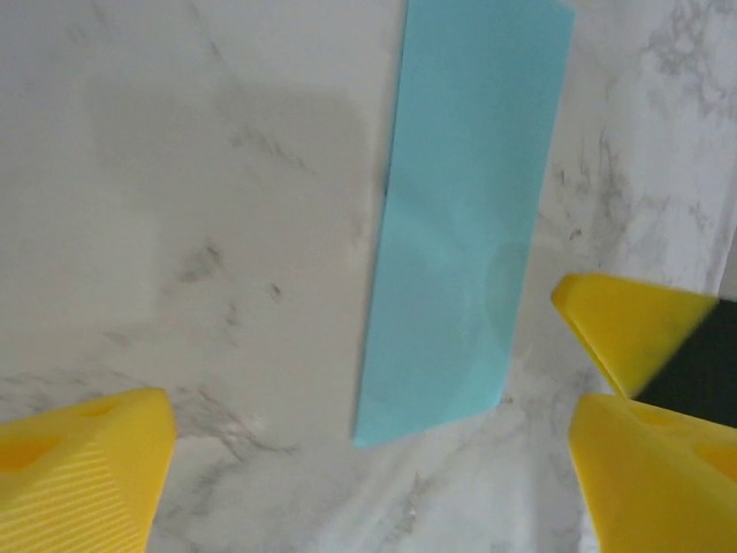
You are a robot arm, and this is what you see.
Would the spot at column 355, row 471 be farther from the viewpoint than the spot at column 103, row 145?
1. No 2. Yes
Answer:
2
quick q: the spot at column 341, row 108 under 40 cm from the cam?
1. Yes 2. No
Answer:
1
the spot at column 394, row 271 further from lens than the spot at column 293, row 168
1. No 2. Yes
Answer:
2
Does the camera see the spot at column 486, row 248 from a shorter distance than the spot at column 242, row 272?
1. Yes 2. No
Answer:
2
